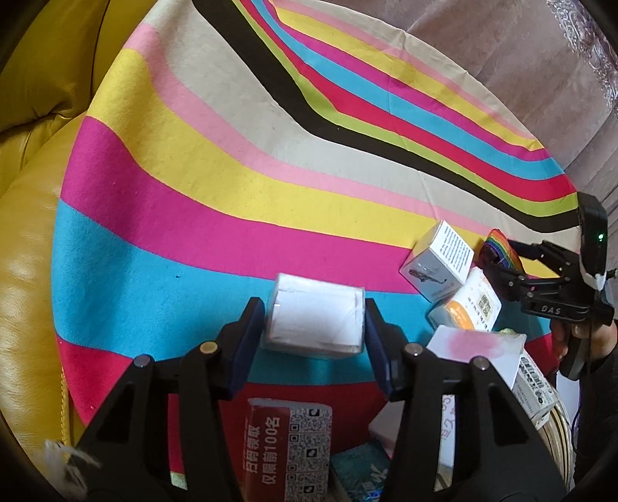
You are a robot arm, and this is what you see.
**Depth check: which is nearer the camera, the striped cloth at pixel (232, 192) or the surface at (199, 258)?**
the surface at (199, 258)

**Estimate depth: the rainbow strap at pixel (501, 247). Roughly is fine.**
196 mm

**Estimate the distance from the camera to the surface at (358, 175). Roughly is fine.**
226 mm

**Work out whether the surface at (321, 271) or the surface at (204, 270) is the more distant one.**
the surface at (321, 271)

